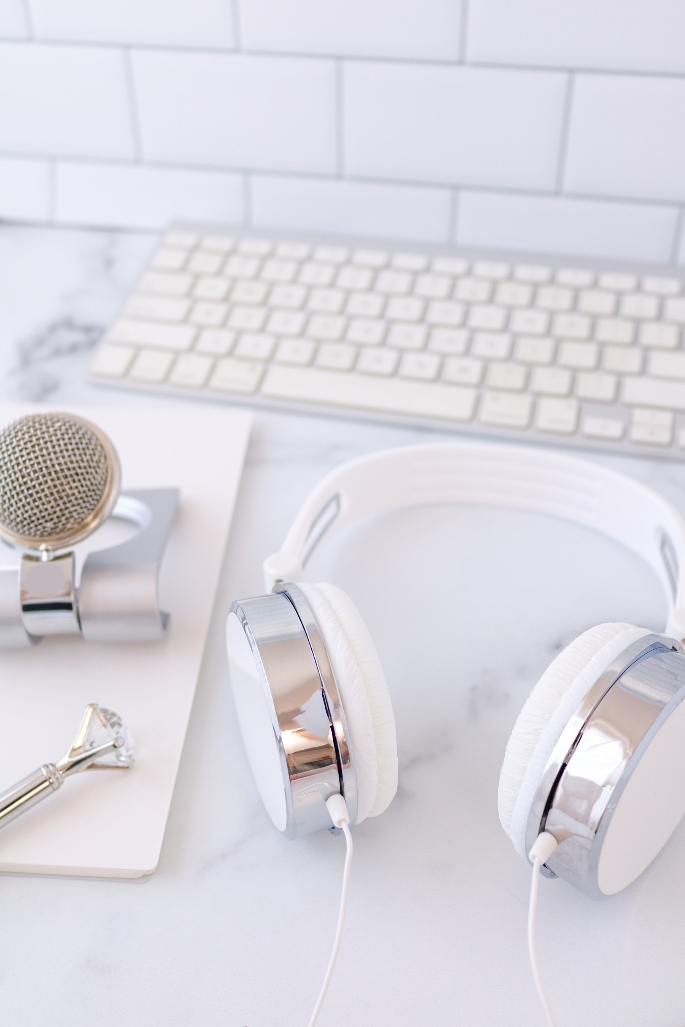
**Question:** Measure the keyboard key @ (370, 392) for me, longest side. Report lengths in meters.
**Answer:** 0.090 m

**Question:** Measure longest side of the chrome band on ear cup @ (299, 706). Report lengths in meters.
**Answer:** 0.068 m

**Question:** Okay, and how long is the white ear pad @ (359, 695), in meters?
**Answer:** 0.065 m

